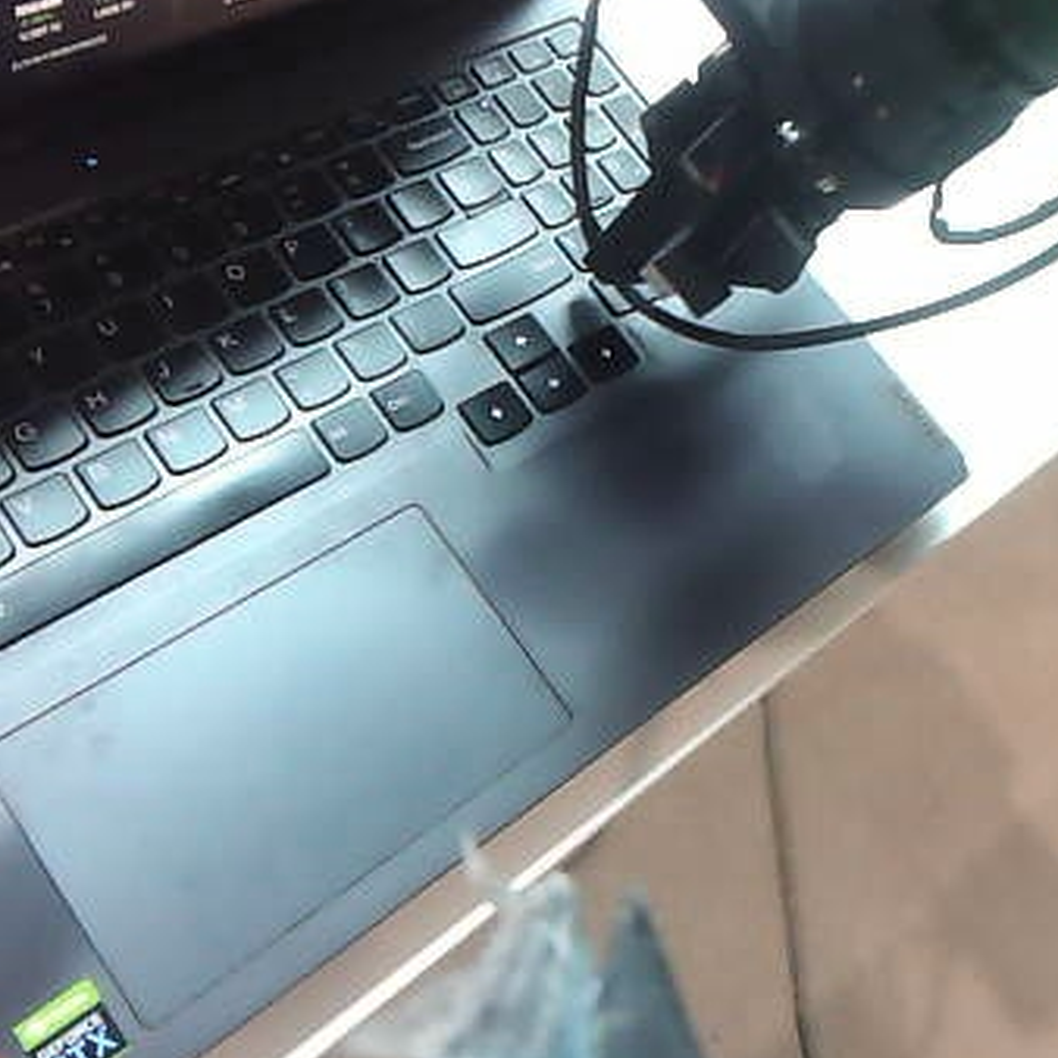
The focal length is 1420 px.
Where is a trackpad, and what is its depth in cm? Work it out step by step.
Location: (236, 777)
Edge pixels: (200, 628), (362, 877)
Span in pixels = sqrt((362 - 200)**2 + (877 - 628)**2) = 297 px
Physical span ~ 7.5 cm
Distance from the camera = focal length * physical span / span in pixels = 1420 * 7.5 / 297 = 35.9 cm
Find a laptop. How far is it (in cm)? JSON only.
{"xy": [208, 511], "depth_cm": 37.6}
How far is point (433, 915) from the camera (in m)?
0.355
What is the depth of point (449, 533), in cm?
39.4
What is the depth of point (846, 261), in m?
0.511
